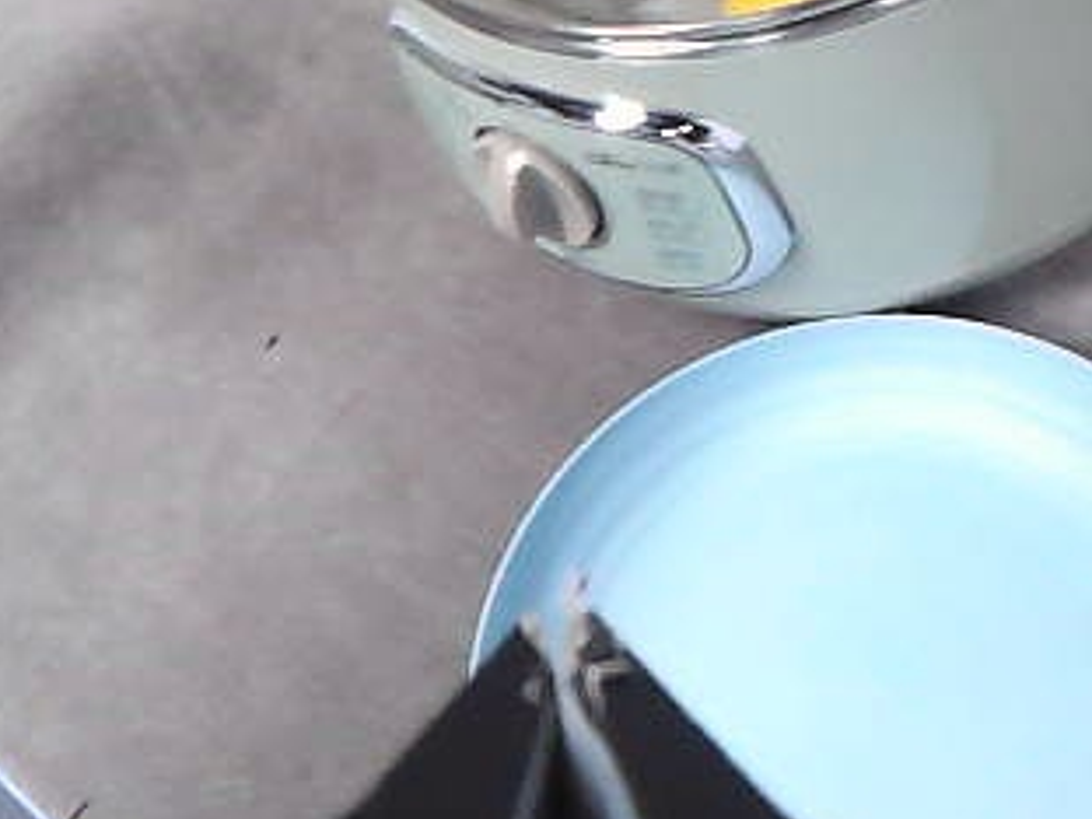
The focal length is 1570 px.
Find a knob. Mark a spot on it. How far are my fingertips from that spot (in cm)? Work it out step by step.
Where the fingertips would meet: at (562, 659), depth: about 13.4 cm
Knob: at (540, 201), depth: about 39.7 cm
Forward = object depth - fingertip depth = 39.7 - 13.4 = 26.3 cm
Right of the fingertips: about -0.6 cm
Down from the fingertips: about -6.5 cm
Total distance = sqrt(forward^2 + right^2 + down^2) = sqrt(26.3^2 + (-0.6)^2 + (-6.5)^2) = 27.1 cm
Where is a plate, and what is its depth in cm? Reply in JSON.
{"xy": [943, 579], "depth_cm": 39.7}
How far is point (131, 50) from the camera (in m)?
0.619
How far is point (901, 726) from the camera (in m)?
0.382
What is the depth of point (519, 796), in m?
0.099
